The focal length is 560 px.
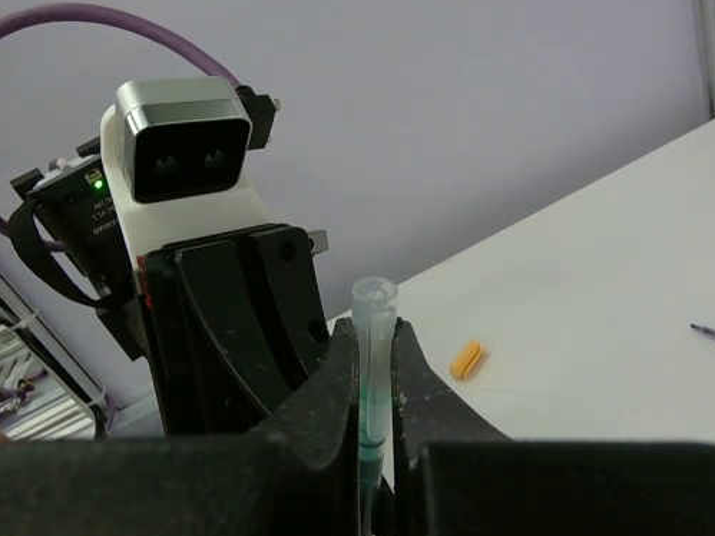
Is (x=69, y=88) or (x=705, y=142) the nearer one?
(x=69, y=88)

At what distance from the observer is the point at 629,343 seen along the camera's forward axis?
516 millimetres

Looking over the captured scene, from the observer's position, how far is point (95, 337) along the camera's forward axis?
2.450 ft

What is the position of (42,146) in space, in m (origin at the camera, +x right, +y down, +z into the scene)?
(-0.360, -0.139, 0.652)

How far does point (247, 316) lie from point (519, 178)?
68.9 cm

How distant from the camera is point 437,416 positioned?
8.7 centimetres

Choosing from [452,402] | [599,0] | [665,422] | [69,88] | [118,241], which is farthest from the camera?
[599,0]

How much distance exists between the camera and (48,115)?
64.0 centimetres

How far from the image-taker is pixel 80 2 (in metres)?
0.604

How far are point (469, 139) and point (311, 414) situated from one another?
72.9cm

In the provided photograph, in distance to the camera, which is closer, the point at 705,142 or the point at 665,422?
the point at 665,422

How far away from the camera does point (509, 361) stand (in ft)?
1.845

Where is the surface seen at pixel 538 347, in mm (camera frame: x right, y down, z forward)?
(184, 81, 561)

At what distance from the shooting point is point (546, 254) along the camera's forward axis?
0.684 m

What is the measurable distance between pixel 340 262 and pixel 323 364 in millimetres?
686

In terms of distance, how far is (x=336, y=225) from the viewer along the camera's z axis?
0.777 m

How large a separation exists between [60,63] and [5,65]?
0.055m

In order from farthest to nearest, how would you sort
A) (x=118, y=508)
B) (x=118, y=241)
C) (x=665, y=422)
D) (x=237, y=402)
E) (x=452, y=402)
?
(x=665, y=422), (x=118, y=241), (x=237, y=402), (x=452, y=402), (x=118, y=508)

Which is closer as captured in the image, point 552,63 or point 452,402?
point 452,402

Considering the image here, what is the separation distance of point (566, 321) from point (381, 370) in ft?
1.611

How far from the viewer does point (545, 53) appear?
2.448ft

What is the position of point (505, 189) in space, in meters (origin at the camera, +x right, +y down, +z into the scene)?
(0.218, -0.115, 0.815)

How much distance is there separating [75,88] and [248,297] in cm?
55.6
